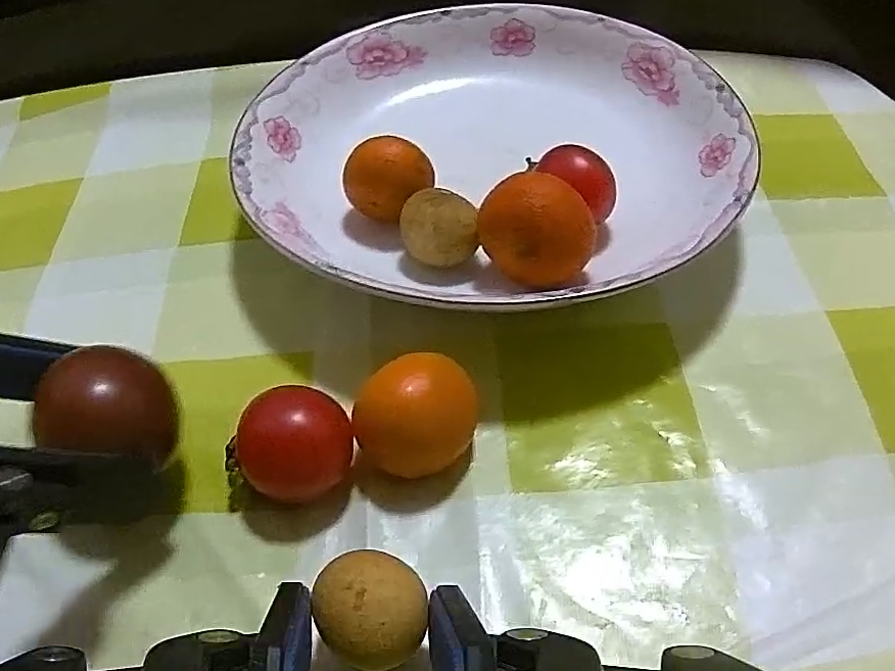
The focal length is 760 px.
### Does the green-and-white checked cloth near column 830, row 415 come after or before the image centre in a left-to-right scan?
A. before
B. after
B

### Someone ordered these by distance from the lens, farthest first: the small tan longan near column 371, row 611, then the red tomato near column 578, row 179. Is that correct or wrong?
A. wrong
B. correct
A

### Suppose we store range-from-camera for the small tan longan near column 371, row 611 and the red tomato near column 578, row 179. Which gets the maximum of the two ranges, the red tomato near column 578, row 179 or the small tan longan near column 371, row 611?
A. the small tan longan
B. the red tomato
B

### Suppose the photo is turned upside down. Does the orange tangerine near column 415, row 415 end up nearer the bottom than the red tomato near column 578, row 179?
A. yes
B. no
B

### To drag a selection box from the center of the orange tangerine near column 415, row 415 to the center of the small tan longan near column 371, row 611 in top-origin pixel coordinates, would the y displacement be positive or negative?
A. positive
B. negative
A

